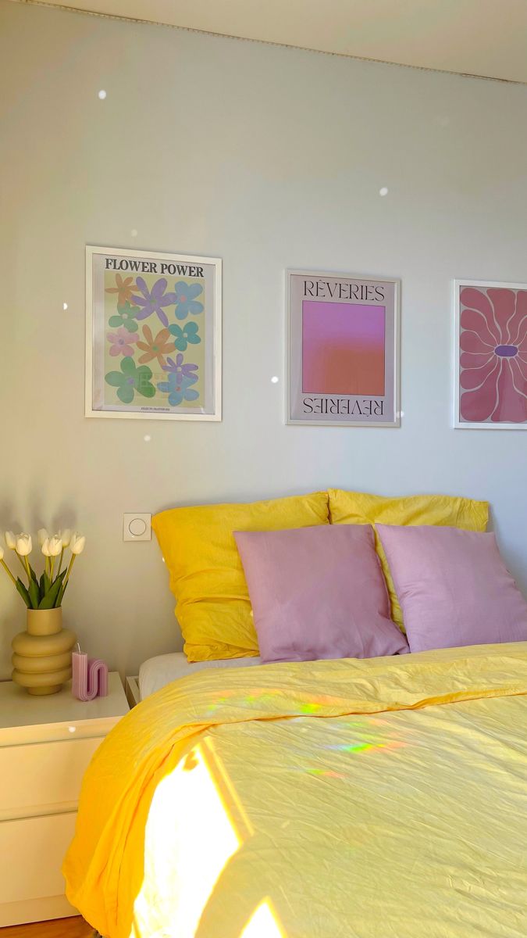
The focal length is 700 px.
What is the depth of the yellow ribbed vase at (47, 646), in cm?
199.3
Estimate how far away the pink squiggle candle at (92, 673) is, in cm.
195.9
